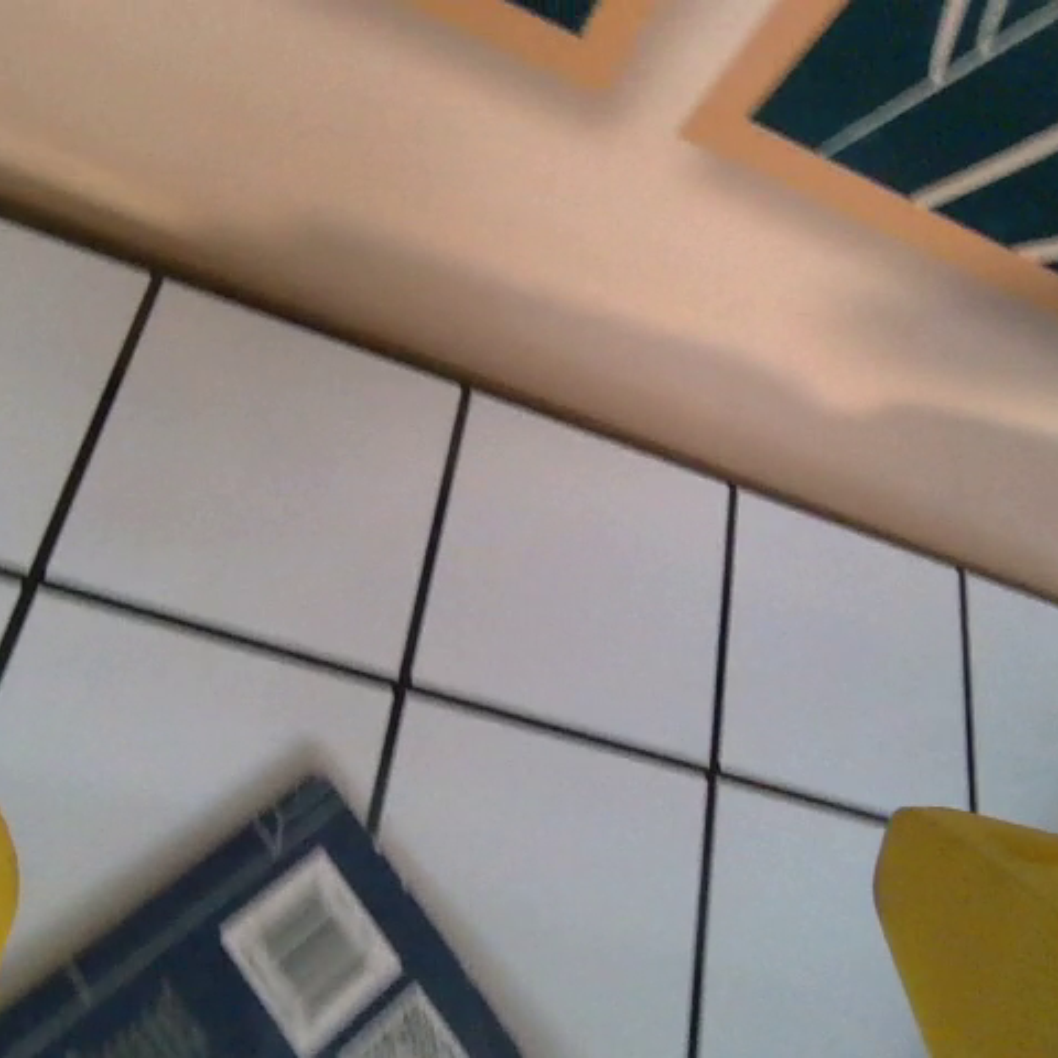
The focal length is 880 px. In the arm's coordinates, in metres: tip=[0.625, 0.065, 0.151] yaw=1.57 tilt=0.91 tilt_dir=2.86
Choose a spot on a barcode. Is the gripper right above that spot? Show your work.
Barcode: pixel (309, 948)
Spot straight below the gripper: (254, 876)
Offset right in the picture ≈ 0.015 m
Offset up in the picture ≈ -0.016 m
Picture right, in the arm's axes = (cos(yaw), sin(yaw)) = (cos(1.57), sin(1.57)) = (0.001, 1.000)
Picture up, in the arm's axes = (-sin(yaw), cos(yaw)) = (-1.000, 0.001)
Move = offset right · picture right + offset up · picture up = 0.015 · (0.001, 1.000) + (-0.016) · (-1.000, 0.001) = (0.016, 0.015) m
Target = tip + move = (0.625, 0.065) + (0.016, 0.015) = (0.641, 0.080) m
Distance to move = √(0.016² + 0.015²) = 0.022 m
Lined up (within 0.02 m)? 0.022 ≥ 0.02, so no
